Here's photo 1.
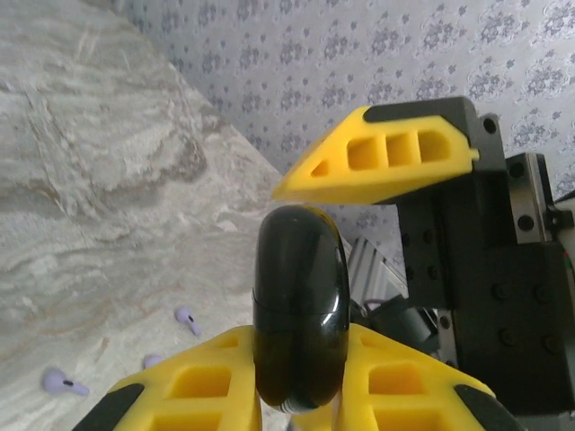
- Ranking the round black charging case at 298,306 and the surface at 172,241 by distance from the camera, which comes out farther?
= surface at 172,241
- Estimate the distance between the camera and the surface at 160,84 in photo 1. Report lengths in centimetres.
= 62.2
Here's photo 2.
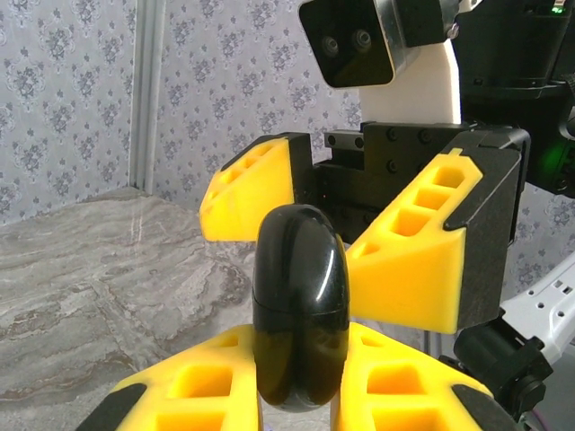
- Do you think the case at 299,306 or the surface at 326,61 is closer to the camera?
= case at 299,306
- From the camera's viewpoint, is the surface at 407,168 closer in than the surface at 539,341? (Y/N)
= Y
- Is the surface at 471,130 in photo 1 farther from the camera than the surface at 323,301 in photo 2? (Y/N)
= Y
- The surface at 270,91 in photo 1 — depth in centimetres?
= 72.8
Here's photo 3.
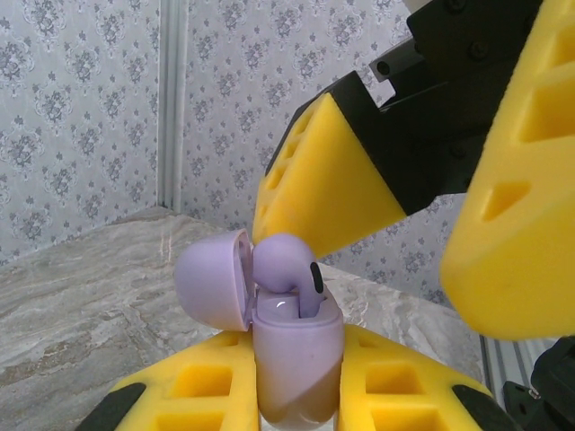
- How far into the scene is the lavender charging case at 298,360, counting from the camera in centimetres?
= 6.8
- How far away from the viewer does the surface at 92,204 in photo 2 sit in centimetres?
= 73.0
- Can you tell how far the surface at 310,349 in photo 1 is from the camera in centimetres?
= 6.9
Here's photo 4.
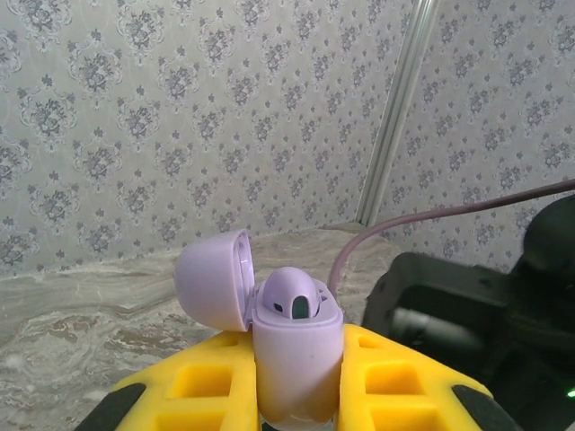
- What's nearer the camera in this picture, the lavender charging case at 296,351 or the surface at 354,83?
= lavender charging case at 296,351
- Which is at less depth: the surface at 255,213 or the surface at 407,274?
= surface at 407,274
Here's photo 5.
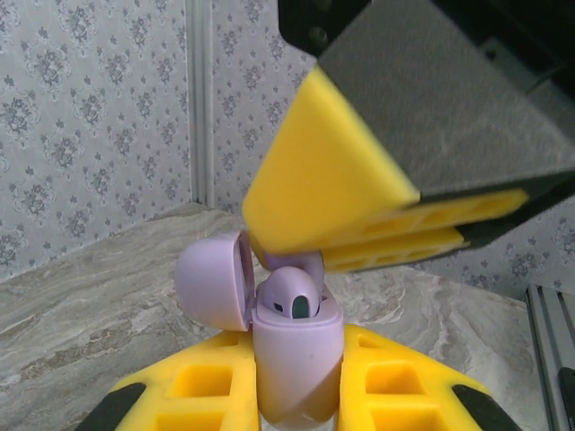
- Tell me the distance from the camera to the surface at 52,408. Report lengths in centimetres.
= 34.4
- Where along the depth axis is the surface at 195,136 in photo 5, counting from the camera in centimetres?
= 84.8
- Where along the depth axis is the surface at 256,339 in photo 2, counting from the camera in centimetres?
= 7.4
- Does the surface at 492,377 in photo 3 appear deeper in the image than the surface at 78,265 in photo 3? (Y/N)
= N
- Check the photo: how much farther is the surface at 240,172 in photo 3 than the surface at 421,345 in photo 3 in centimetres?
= 29.3
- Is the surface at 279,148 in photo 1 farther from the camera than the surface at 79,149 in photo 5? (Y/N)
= Y
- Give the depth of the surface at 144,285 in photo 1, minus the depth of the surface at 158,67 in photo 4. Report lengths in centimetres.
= -16.7
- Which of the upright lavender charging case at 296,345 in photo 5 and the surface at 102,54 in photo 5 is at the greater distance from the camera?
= surface at 102,54 in photo 5
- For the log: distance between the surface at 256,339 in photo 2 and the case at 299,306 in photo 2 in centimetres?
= 1.4
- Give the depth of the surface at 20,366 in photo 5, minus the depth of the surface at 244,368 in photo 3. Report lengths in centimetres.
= 31.8
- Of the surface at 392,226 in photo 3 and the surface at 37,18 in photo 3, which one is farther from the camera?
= surface at 392,226 in photo 3
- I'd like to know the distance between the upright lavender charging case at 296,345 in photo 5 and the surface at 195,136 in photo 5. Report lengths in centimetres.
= 84.1
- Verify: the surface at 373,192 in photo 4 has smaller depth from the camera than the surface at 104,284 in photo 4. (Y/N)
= N
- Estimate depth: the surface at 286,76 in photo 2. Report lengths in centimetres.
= 72.5
